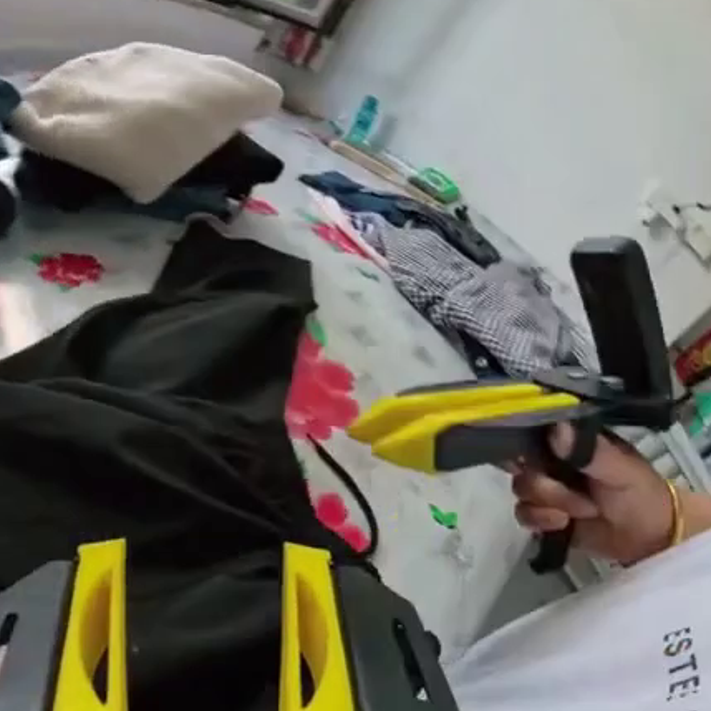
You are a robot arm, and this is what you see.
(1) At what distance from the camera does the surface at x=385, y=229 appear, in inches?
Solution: 41.2 inches
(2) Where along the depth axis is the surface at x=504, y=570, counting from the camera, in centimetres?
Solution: 48.5 centimetres
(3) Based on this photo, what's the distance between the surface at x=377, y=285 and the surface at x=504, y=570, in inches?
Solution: 21.2 inches
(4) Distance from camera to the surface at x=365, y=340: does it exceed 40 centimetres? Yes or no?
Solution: yes
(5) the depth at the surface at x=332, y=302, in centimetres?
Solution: 71.6 centimetres
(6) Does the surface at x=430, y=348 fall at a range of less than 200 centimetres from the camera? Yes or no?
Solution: yes
